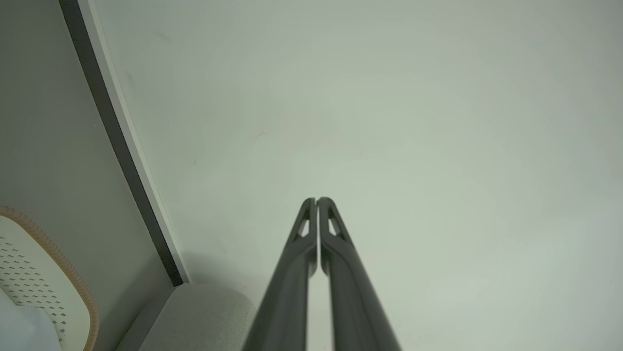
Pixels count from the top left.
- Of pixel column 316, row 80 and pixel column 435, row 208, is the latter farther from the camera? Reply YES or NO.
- YES.
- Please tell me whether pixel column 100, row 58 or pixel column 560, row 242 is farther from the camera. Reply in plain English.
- It's pixel column 560, row 242.
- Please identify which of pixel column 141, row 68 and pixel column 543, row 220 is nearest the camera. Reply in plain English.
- Pixel column 141, row 68 is nearer the lens.
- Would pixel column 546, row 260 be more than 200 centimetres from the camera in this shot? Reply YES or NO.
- NO.
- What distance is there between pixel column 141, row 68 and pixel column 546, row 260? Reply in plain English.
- roughly 125.2 centimetres
